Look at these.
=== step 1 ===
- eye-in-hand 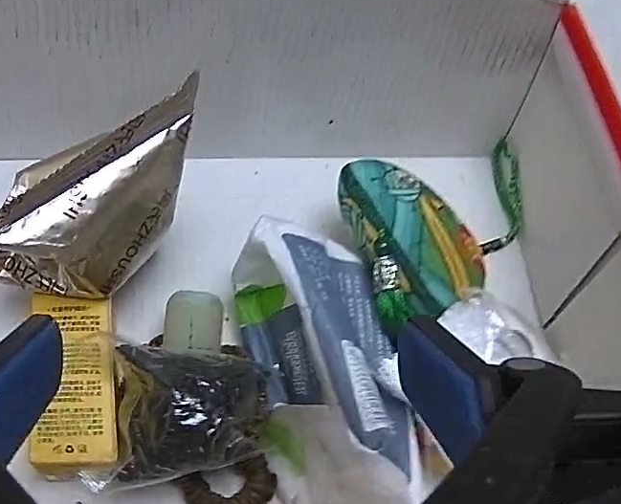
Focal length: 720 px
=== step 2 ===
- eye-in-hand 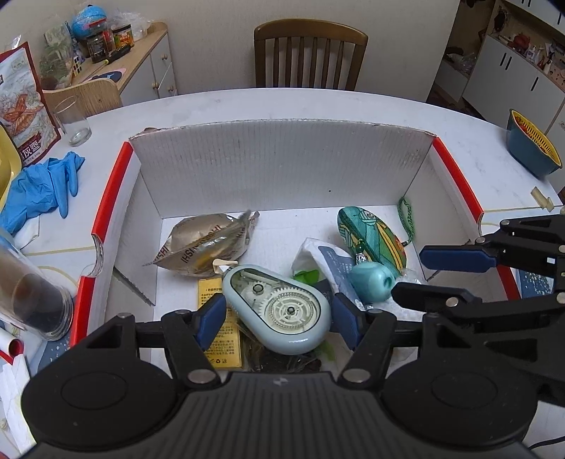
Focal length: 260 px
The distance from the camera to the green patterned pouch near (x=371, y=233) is 21.1 cm.
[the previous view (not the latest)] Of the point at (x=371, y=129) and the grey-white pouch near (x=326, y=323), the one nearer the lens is the grey-white pouch near (x=326, y=323).
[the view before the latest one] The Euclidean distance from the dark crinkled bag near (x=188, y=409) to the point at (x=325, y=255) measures 7.9 cm.
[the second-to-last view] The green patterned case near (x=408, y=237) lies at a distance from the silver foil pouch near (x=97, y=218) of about 11.8 cm.
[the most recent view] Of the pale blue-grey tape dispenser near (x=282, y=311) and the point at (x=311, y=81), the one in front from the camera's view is the pale blue-grey tape dispenser near (x=282, y=311).
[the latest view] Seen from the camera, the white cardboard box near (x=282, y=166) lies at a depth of 23.4 cm.
